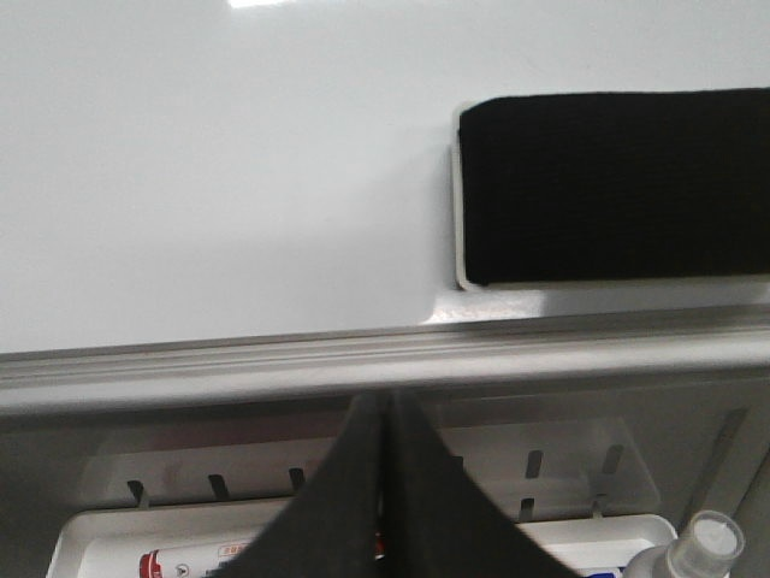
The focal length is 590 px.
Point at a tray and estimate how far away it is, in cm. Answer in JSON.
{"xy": [96, 535], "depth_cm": 29.5}
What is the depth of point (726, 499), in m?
0.315
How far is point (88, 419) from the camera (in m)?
0.196
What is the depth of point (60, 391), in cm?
18.6
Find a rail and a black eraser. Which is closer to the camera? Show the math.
Rail: pixel (385, 357), depth: about 19.1 cm
Black eraser: pixel (615, 186), depth: about 16.5 cm
Depths: 16.5 < 19.1
Closer to the camera: black eraser
